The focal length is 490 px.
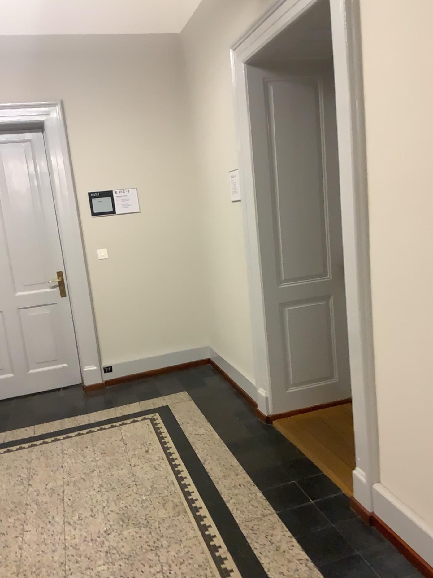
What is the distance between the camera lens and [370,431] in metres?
2.21

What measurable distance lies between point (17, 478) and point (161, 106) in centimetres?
316

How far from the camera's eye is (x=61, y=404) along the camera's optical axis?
4.18m

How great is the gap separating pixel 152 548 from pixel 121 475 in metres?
0.69

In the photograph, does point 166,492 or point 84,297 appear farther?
point 84,297

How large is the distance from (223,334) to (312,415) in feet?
3.72

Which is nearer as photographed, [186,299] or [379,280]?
[379,280]

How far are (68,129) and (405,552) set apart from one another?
3.80 meters

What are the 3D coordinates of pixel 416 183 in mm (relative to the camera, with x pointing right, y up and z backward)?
(703, 371, -1731)

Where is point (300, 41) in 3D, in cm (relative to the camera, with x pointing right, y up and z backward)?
(45, 132, -263)

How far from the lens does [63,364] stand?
4554 mm

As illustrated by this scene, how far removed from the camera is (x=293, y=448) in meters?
2.99

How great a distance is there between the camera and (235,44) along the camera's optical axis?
306 cm

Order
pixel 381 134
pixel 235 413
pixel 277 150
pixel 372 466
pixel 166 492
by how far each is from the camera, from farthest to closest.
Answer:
pixel 235 413
pixel 277 150
pixel 166 492
pixel 372 466
pixel 381 134

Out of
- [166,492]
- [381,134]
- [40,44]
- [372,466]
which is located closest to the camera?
[381,134]

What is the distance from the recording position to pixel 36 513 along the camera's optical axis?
262cm

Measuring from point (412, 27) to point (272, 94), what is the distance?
4.96ft

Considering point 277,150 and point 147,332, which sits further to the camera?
point 147,332

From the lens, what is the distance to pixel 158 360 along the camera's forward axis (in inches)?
183

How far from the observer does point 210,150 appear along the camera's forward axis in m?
3.94

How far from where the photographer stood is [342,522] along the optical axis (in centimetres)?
230

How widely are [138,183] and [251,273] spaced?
5.54ft

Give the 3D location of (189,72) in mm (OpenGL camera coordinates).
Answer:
(-236, 1880, -4266)
